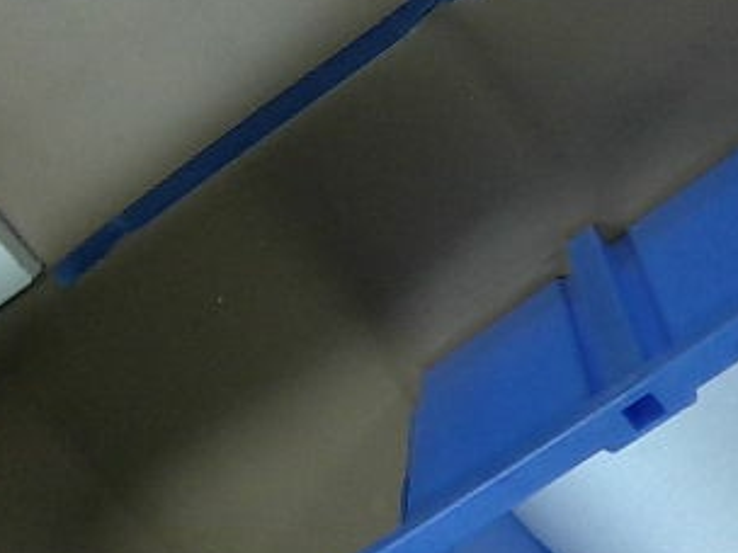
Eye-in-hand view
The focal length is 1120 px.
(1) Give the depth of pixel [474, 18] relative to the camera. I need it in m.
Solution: 0.413 m
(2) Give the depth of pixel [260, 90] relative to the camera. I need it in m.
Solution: 0.428 m
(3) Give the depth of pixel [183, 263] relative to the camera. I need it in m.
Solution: 0.455 m
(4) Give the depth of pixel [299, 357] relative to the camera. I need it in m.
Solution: 0.467 m
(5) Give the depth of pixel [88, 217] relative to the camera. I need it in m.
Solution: 0.451 m
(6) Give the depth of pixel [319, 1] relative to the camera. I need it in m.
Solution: 0.415 m
